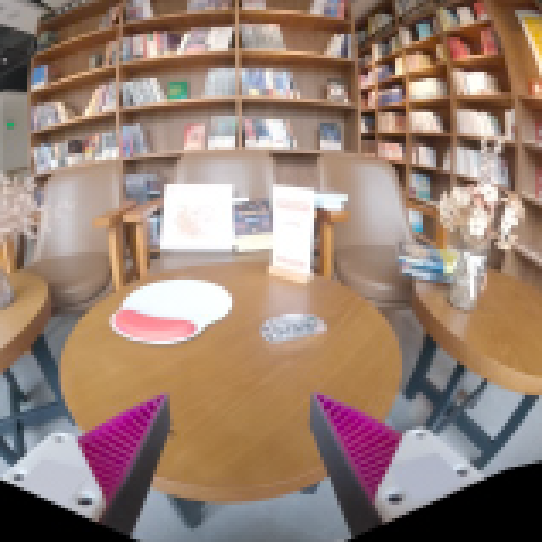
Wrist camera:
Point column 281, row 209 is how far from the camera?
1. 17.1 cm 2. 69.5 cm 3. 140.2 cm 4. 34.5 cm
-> 2
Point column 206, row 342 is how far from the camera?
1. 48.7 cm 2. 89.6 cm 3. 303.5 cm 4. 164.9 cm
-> 1
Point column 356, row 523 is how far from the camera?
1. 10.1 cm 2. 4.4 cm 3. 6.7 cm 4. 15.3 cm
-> 3
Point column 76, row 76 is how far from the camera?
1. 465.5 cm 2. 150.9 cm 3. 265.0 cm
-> 2
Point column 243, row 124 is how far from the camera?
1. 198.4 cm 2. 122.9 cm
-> 1
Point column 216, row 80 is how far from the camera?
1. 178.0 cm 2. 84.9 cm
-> 1
